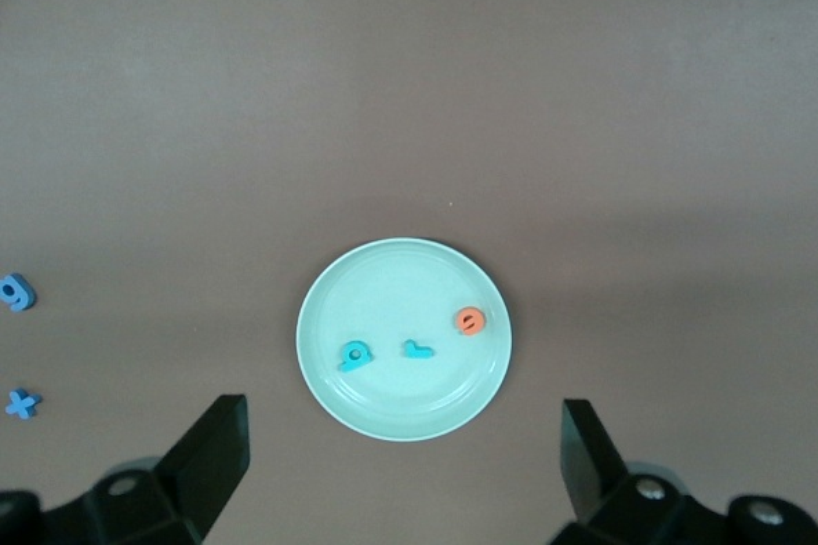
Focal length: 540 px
Input: How far are the gripper fingertips from the blue plate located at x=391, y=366? Tell me briefly.
Output: Something like 0.366 m.
